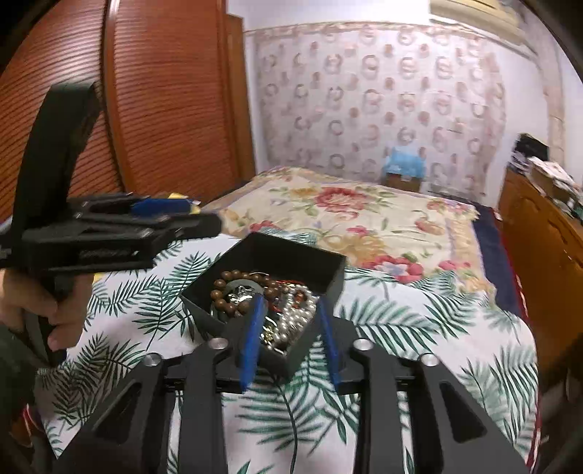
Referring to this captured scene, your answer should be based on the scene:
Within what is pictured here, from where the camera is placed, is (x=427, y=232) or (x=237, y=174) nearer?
(x=427, y=232)

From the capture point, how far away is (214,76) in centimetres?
92.6

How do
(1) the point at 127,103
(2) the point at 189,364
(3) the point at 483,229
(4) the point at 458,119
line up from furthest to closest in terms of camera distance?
(4) the point at 458,119 > (3) the point at 483,229 > (1) the point at 127,103 > (2) the point at 189,364

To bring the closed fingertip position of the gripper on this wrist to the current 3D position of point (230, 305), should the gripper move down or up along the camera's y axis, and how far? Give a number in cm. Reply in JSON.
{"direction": "down", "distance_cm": 2.4}

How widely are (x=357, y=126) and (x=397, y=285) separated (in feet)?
6.152

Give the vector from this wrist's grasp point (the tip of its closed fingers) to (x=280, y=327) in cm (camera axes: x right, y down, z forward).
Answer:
(-1.1, 4.3, 7.8)

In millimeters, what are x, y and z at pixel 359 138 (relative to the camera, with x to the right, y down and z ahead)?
(614, -958, 1761)

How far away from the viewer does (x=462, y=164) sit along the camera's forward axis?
1.397 m

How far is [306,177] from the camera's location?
1.354 metres

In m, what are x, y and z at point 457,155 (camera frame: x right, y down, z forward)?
(1.401, -0.765, 1.388)

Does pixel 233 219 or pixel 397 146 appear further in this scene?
pixel 397 146

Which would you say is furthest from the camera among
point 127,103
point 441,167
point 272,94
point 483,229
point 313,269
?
point 272,94

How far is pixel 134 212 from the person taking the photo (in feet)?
0.515

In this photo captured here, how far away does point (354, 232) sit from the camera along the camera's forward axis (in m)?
0.869

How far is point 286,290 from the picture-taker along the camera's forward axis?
26.4 cm

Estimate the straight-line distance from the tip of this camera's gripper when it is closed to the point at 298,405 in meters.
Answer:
0.107

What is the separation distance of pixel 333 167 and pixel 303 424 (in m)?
2.121

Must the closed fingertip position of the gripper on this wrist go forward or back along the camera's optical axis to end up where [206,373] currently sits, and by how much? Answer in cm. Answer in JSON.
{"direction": "back", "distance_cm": 7.0}

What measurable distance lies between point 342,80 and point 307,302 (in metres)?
2.003

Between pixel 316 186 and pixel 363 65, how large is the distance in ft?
4.105

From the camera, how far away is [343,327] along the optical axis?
90 mm

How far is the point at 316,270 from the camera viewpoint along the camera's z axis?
0.255m

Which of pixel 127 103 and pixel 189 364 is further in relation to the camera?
pixel 127 103

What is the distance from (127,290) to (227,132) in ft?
3.804

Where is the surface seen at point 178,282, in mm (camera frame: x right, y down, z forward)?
(-165, 54, 299)

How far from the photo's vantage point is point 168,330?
232mm

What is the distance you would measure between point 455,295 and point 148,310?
2.310 feet
